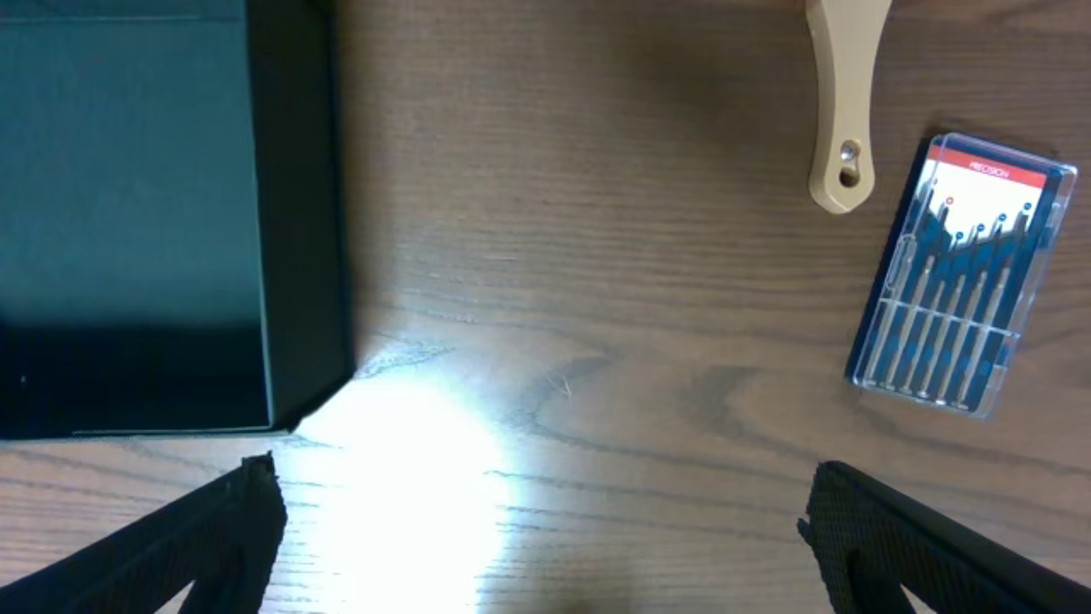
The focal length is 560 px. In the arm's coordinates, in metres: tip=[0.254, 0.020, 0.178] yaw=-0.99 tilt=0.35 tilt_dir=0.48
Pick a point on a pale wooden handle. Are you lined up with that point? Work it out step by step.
Pale wooden handle: pixel (849, 103)
Spot straight below the gripper: (528, 342)
Error right in the image ≈ 0.149 m
Error up in the image ≈ 0.118 m
Image right, in the arm's axes = (cos(yaw), sin(yaw)) = (cos(-0.99), sin(-0.99)) = (0.549, -0.836)
Image up, in the arm's axes = (-sin(yaw), cos(yaw)) = (0.836, 0.549)
Move = error right × image right + error up × image up = 0.149 × (0.549, -0.836) + 0.118 × (0.836, 0.549) = (0.180, -0.060) m
Target = tip + move = (0.254, 0.020) + (0.180, -0.060) = (0.434, -0.040) m
Distance to move = √(0.180² + (-0.060)²) = 0.190 m
Lined up (within 0.02 m)? 0.190 ≥ 0.02, so no
